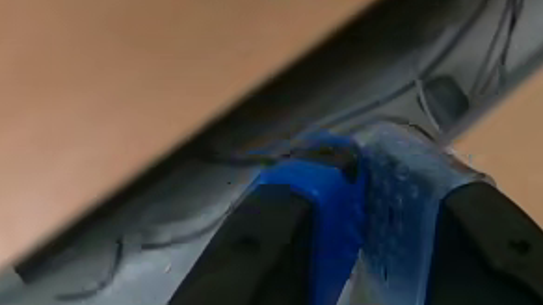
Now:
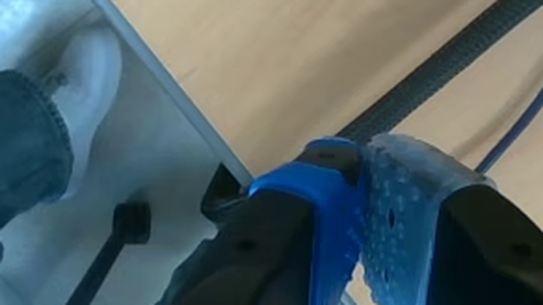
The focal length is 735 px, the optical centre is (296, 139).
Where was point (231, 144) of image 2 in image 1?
out of view
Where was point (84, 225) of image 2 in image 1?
out of view
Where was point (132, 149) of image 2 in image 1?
out of view
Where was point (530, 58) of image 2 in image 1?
out of view
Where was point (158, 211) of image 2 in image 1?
out of view
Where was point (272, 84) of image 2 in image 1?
out of view
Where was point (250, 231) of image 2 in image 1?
on the gripper
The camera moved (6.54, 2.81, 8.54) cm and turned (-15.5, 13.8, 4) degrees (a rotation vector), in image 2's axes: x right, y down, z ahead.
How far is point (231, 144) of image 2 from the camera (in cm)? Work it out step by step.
Same point in image 1: out of view, so can't triangulate
Depth by eye ≈ 36.1 cm
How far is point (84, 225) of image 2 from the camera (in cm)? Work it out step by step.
Same point in image 1: out of view, so can't triangulate
Depth by eye ≈ 119.1 cm
